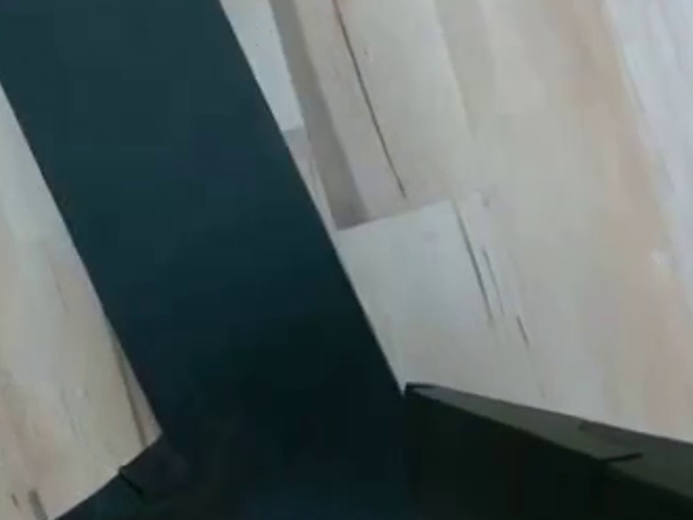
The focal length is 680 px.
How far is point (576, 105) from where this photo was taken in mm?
201

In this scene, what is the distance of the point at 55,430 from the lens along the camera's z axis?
186 mm

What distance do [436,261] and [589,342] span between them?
1.91 inches

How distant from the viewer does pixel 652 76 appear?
0.665 feet

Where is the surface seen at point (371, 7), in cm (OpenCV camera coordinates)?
(0.6, -7.1, 19.8)

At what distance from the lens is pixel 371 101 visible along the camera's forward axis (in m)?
0.197

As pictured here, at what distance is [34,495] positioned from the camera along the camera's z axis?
18.5 centimetres

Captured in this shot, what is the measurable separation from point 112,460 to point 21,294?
5.5cm

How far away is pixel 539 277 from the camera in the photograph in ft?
0.652

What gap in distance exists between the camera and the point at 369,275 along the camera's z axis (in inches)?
7.69

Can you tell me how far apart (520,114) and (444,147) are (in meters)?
0.023

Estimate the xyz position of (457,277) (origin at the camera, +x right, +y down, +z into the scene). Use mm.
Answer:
(30, 5, 197)

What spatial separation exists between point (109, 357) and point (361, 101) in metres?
0.102

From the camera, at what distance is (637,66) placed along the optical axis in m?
0.203

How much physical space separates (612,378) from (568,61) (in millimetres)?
89

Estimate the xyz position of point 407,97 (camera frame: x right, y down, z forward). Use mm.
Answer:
(16, -46, 198)

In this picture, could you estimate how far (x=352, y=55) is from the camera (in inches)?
7.75

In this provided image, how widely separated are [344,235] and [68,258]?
3.15 inches
